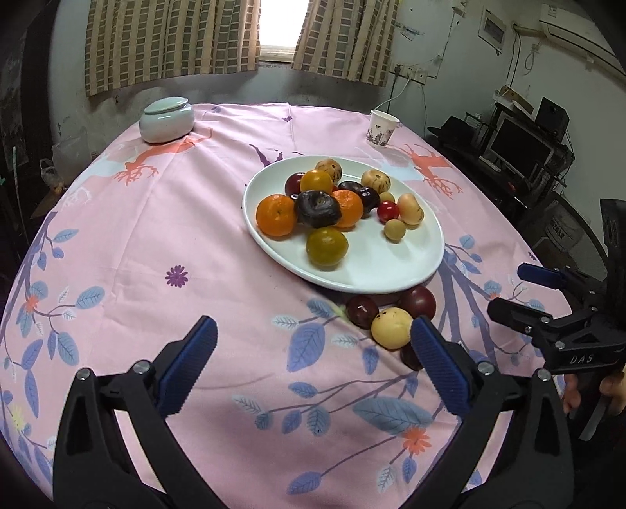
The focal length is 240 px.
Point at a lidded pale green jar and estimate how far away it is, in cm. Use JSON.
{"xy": [167, 120], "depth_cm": 38.6}
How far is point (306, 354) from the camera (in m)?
0.185
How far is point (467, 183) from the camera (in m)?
0.475
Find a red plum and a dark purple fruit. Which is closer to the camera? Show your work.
Red plum: pixel (421, 300), depth: about 20.4 cm
Dark purple fruit: pixel (317, 208), depth: about 23.7 cm
Comparison: 20.4 < 23.7
Closer: red plum
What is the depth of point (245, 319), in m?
0.199
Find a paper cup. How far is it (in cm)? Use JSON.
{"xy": [382, 128], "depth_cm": 49.2}
